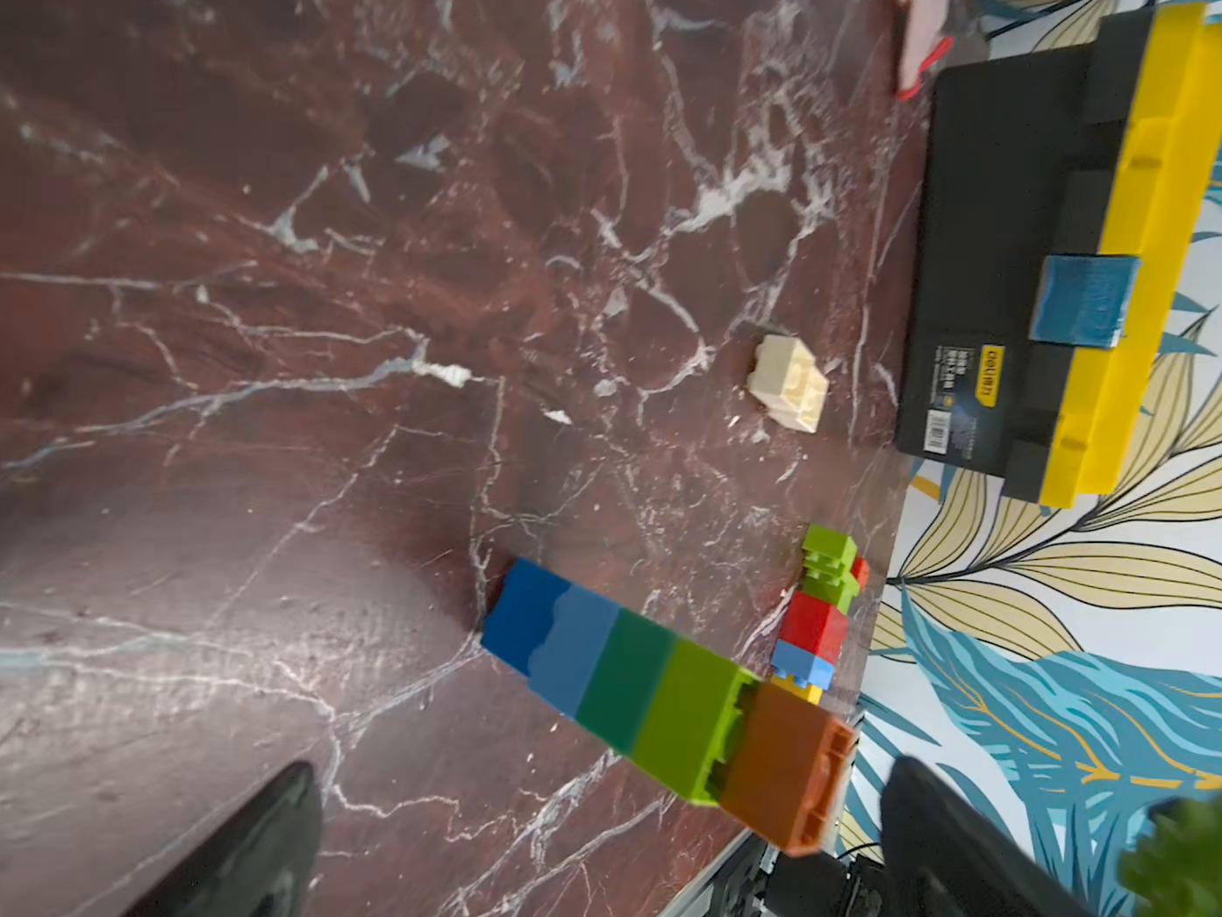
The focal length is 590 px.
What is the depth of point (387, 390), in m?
0.166
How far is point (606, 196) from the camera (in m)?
0.219
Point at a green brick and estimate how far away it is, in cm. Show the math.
Position in the image: (693, 719)
Edge pixels: (650, 705), (731, 738)
Apparent size = √((731 - 650)² + (738 - 705)²) = 87 px
Real size ≈ 2.1 cm
Distance = focal length · real size / apparent size = 590 · 2.1 / 87 = 14.2 cm
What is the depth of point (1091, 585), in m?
0.645
